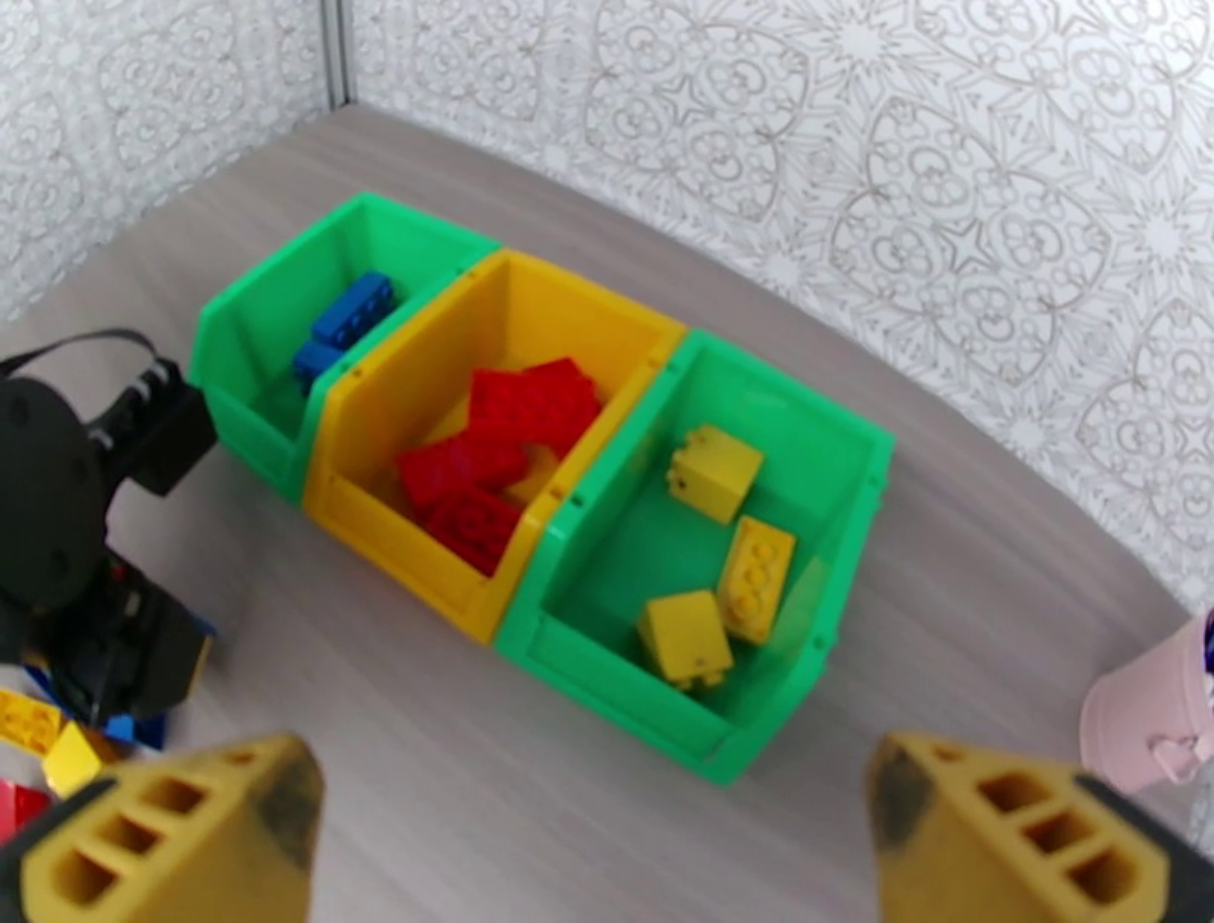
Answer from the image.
To crop away whatever lies beyond the red lego located at <474, 521>, on the side opposite the yellow brick located at <748, 591>, which edge of the image would you trim, right or left? -> Left
If the red lego located at <474, 521> drifted to the right in the image, would it gain clearance from the yellow brick located at <748, 591>? -> No
